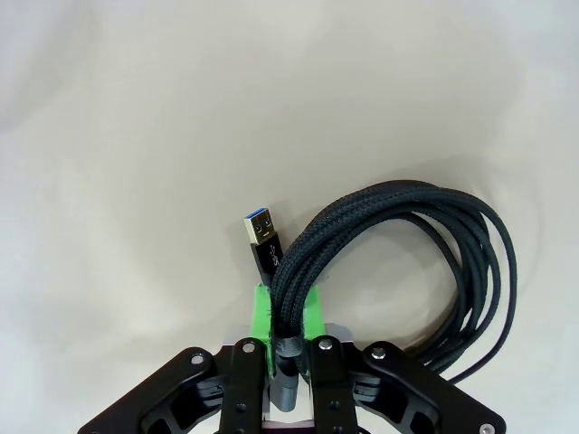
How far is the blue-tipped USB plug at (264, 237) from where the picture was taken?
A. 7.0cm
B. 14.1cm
B
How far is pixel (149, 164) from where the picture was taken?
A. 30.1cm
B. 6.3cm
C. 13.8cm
C
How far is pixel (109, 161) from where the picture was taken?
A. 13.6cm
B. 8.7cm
A
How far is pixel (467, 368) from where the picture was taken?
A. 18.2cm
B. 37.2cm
A
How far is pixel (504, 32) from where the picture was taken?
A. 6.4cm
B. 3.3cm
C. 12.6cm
C
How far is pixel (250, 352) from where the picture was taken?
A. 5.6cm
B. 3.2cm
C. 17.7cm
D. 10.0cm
D
